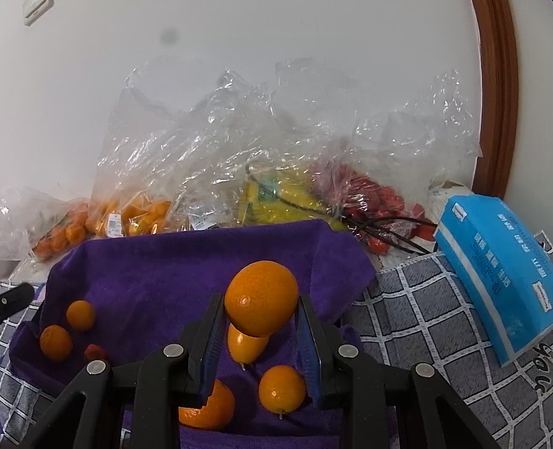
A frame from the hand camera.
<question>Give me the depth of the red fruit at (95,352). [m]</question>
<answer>0.17 m</answer>
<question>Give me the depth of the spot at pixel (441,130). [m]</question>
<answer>0.27 m</answer>
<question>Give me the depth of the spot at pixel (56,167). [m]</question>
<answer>0.38 m</answer>
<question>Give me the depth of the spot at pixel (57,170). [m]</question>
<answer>0.39 m</answer>
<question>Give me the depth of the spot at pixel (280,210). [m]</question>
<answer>0.29 m</answer>
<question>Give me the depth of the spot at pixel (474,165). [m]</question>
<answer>0.39 m</answer>
